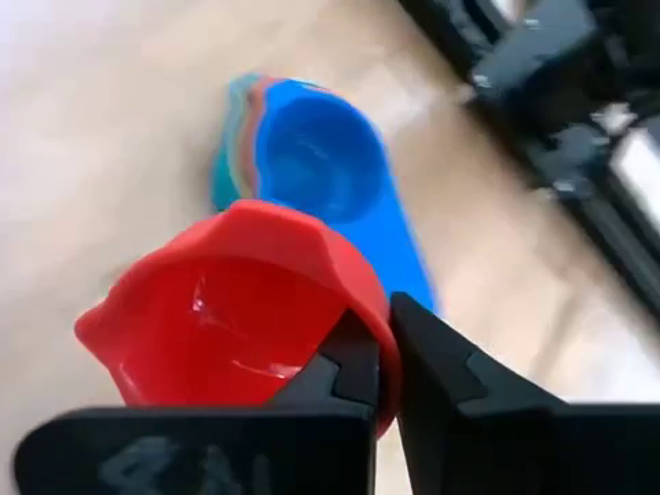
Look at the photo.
How far do you reckon the spot at pixel (21, 58) is from the spot at pixel (245, 384)?
[1] 0.381 meters
[2] 0.201 meters
[3] 0.106 meters
Answer:
[2] 0.201 meters
What's the camera's distance to the spot at pixel (219, 332)?
[1] 0.113 meters
[2] 0.169 meters
Answer:
[1] 0.113 meters
From where this photo was taken, how far away is the spot at pixel (352, 299)?
[1] 0.086 meters
[2] 0.132 meters
[3] 0.037 meters
[4] 0.056 meters
Answer:
[1] 0.086 meters
Tell me the distance from the viewpoint to the spot at pixel (622, 69).
[1] 0.289 meters
[2] 0.511 meters
[3] 0.903 meters
Answer:
[1] 0.289 meters
